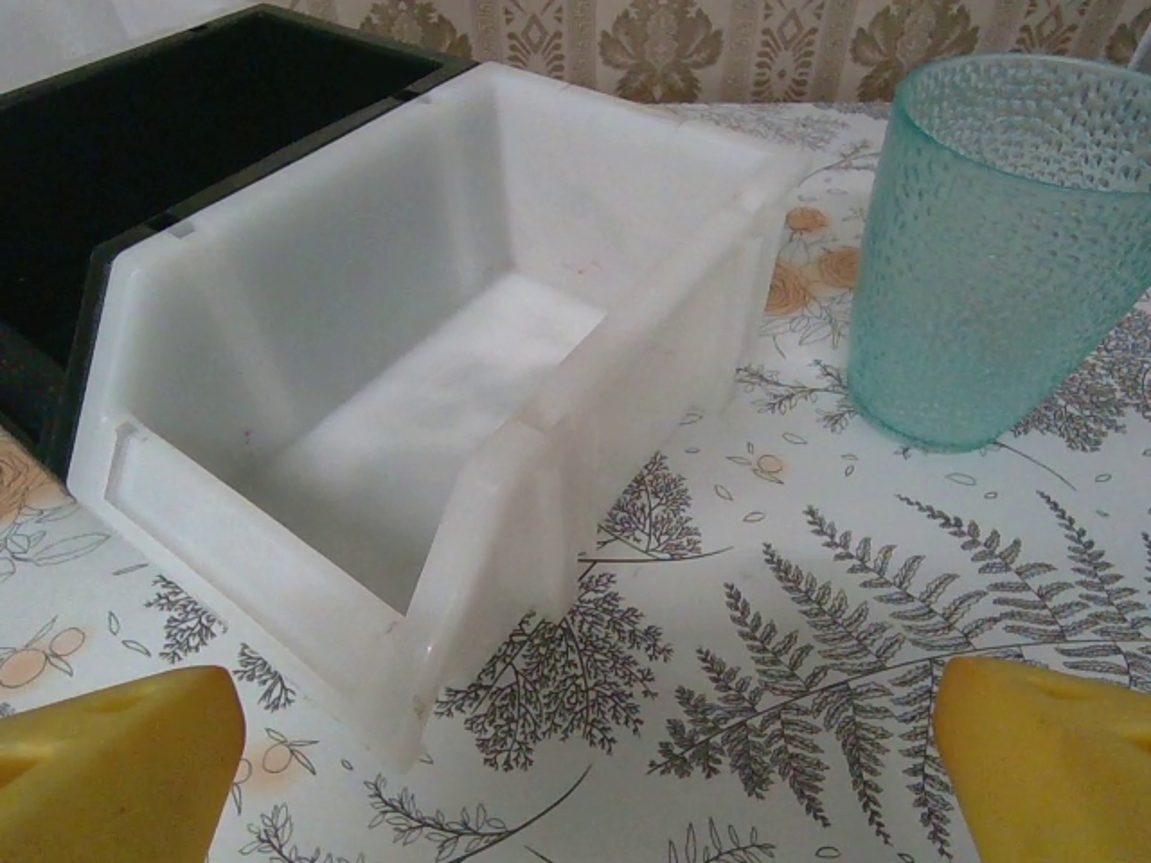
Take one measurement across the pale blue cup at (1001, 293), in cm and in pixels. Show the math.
Real size ≈ 11.0 cm
Edges: (985, 443), (1028, 55)
Size in pixels = √((1028 − 985)² + (443 − 55)²) = 390 px
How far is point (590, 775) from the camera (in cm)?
16.2
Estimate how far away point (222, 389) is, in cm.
19.5
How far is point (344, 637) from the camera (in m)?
0.14
